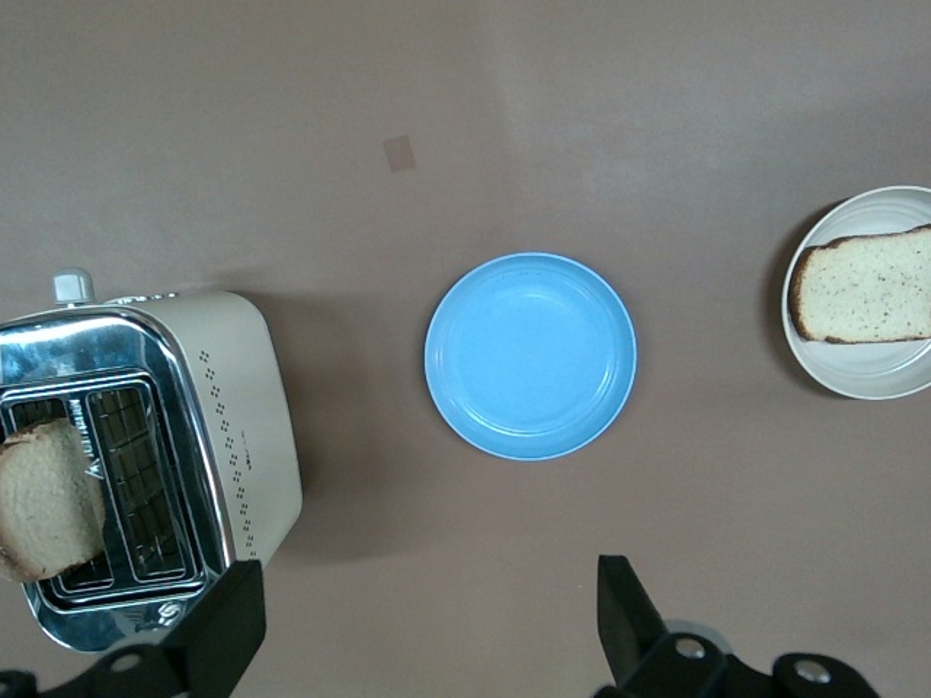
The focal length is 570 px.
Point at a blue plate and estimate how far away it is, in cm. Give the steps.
Location: (531, 342)
Opposite edges: (425, 356), (636, 356)
Span in the image = 636 - 425 = 211 px
Actual span ≈ 20.0 cm
Depth = focal length × actual span / span in the image = 570 × 20.0 / 211 = 54.0 cm
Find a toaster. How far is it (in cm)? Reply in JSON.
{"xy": [166, 378], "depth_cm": 37.0}
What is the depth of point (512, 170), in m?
0.52
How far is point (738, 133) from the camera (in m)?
0.52
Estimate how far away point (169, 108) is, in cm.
51.3
